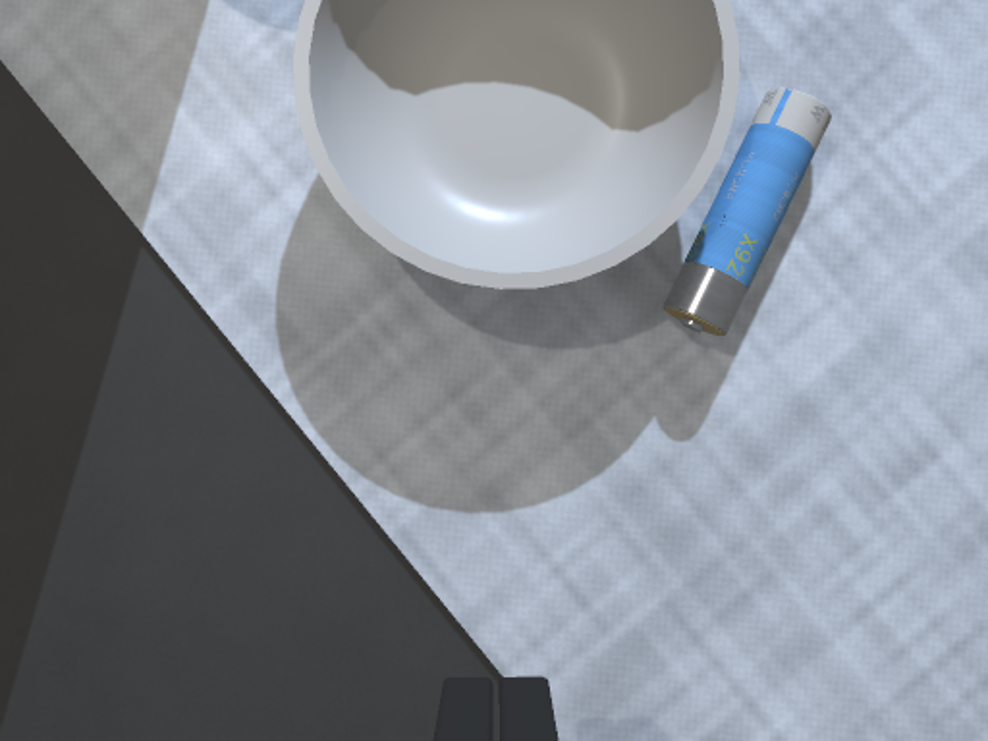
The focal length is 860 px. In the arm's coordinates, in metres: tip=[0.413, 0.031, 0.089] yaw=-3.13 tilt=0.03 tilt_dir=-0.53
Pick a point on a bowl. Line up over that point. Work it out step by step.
Bowl: at (516, 126)
Spot straight below the gripper: (504, 629)
Gap right in the image ≈ 0.004 m
Gap up in the image ≈ 0.107 m
Image right, in the arm's axes = (cos(yaw), sin(yaw)) = (cos(-3.13), sin(-3.13)) = (-1.000, -0.012)
Image up, in the arm's axes = (-sin(yaw), cos(yaw)) = (0.012, -1.000)
Move = gap right × image right + gap up × image up = 0.004 × (-1.000, -0.012) + 0.107 × (0.012, -1.000) = (-0.003, -0.107) m
Target = tip + move = (0.413, 0.031) + (-0.003, -0.107) = (0.410, -0.076) m
Length of the move = √((-0.003)² + (-0.107)²) = 0.107 m
Lined up already (within 0.02 m)? 0.107 ≥ 0.02, so no
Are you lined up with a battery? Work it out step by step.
Battery: at (747, 211)
Spot straight below the gripper: (504, 629)
Gap right in the image ≈ 0.050 m
Gap up in the image ≈ 0.086 m
Image right, in the arm's axes = (cos(yaw), sin(yaw)) = (cos(-3.13), sin(-3.13)) = (-1.000, -0.012)
Image up, in the arm's axes = (-sin(yaw), cos(yaw)) = (0.012, -1.000)
Move = gap right × image right + gap up × image up = 0.050 × (-1.000, -0.012) + 0.086 × (0.012, -1.000) = (-0.049, -0.087) m
Target = tip + move = (0.413, 0.031) + (-0.049, -0.087) = (0.364, -0.056) m
Length of the move = √((-0.049)² + (-0.087)²) = 0.100 m
Lined up (within 0.02 m)? 0.100 ≥ 0.02, so no
